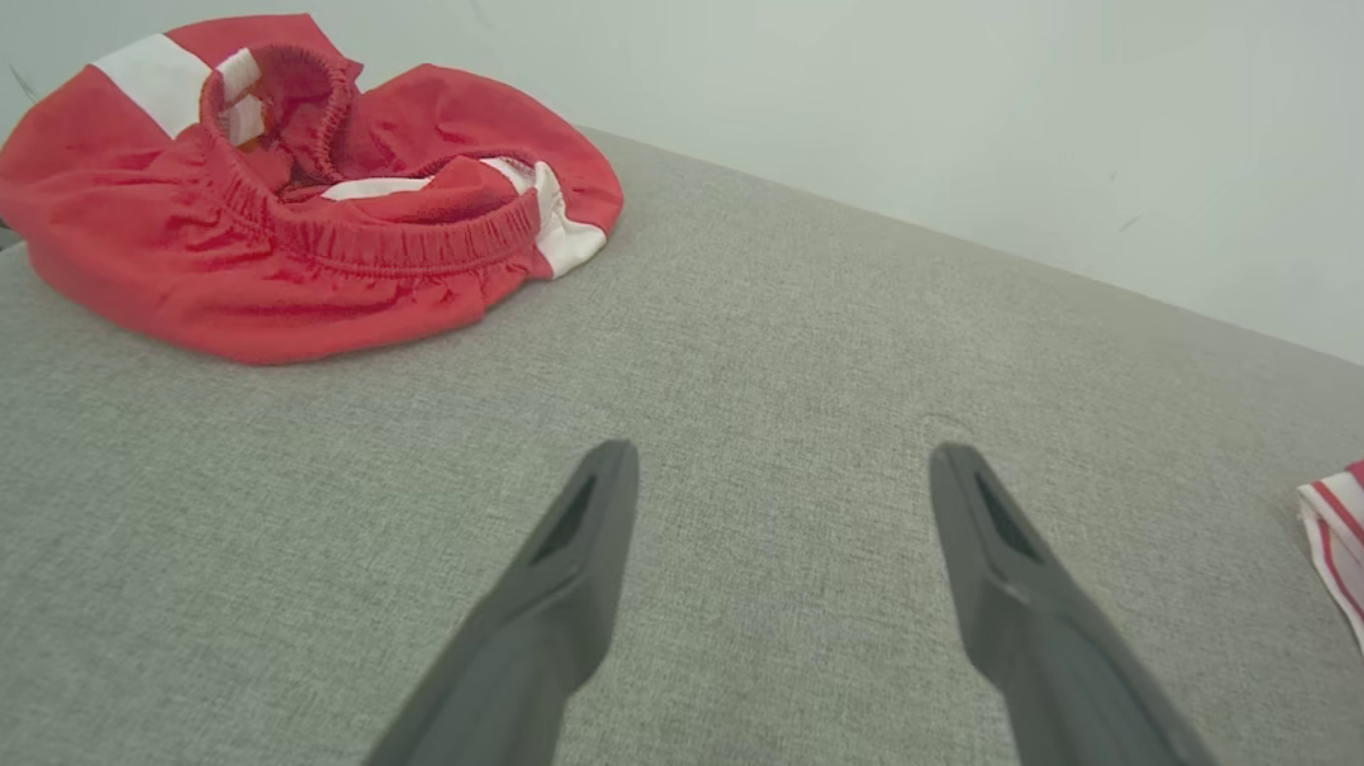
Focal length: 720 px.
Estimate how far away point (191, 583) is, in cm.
17.3
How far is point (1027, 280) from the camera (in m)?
0.409
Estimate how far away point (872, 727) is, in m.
0.185
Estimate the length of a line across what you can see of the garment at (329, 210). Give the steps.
Actual size ≈ 20.1 cm
Edges: (32, 108), (529, 279)
Size in pixels = √((529 − 32)² + (279 − 108)²) = 526 px
